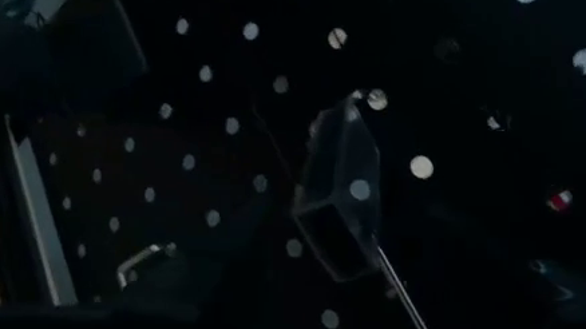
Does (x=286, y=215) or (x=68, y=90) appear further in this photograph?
(x=68, y=90)

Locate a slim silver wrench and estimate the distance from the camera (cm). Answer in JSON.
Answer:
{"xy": [407, 294], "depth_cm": 16.5}

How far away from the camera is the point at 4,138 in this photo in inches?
11.90

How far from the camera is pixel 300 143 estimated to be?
189mm

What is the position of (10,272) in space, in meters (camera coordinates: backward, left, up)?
(-0.268, 0.172, -0.065)

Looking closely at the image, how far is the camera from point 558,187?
143mm

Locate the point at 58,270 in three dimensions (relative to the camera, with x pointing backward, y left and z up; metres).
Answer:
(-0.267, 0.142, -0.064)

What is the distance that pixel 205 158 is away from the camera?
0.215 meters

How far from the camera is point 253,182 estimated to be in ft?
0.659

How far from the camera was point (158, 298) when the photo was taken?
60mm

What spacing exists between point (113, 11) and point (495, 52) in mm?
200

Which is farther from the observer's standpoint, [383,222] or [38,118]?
[38,118]

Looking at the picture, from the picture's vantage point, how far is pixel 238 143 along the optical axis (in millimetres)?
206

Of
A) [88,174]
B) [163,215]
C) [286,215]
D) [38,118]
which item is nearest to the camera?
[286,215]

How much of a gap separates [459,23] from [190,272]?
0.453ft

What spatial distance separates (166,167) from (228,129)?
0.044 m

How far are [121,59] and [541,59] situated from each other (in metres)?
0.199

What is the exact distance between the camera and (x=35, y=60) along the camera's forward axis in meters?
0.217
